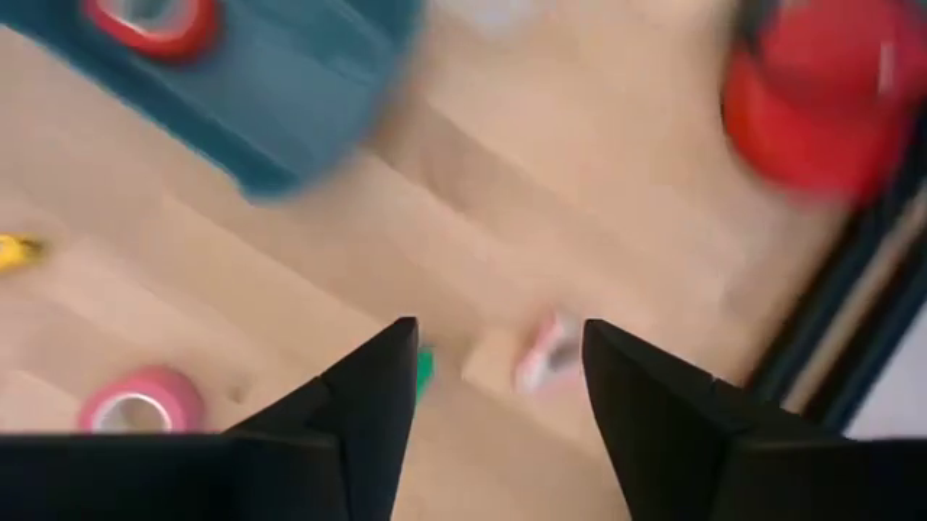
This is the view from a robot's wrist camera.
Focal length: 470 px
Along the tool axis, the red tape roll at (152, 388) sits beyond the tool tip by 5.6 inches.
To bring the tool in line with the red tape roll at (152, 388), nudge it left.
